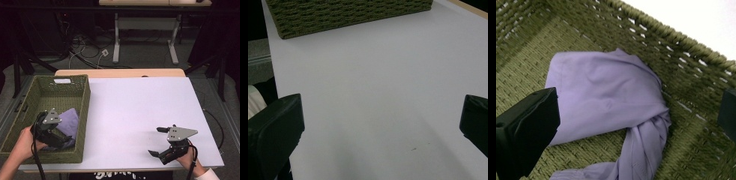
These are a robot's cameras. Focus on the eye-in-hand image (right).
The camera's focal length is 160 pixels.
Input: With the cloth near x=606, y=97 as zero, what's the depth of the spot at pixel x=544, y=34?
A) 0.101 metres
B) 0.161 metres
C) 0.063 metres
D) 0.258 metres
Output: A
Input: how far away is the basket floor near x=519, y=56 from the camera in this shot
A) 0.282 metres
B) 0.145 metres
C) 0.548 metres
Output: A
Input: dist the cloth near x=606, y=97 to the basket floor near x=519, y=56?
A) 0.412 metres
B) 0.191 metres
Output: B
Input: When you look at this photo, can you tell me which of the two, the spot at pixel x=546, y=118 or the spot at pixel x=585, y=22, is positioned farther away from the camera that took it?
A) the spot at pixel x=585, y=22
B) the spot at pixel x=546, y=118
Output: A
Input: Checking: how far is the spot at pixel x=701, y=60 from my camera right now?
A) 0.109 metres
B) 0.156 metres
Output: A
